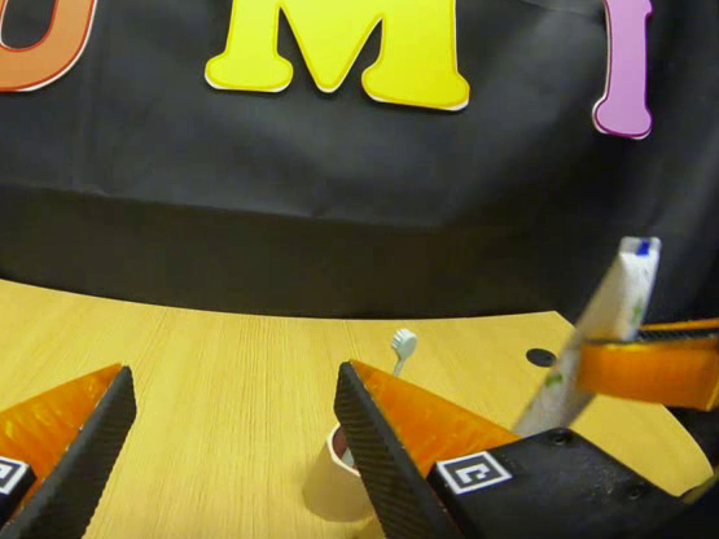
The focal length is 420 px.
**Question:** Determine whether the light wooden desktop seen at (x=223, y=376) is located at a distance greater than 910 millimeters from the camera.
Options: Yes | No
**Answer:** No

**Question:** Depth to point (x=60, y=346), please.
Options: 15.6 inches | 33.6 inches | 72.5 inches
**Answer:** 15.6 inches

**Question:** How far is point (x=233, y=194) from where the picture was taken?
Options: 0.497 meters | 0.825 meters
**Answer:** 0.497 meters

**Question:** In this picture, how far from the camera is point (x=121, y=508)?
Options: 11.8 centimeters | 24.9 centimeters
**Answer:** 24.9 centimeters

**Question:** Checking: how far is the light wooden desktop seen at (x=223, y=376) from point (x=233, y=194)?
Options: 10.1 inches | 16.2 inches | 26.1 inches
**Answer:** 10.1 inches

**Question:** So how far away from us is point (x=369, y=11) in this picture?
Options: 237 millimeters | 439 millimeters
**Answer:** 439 millimeters

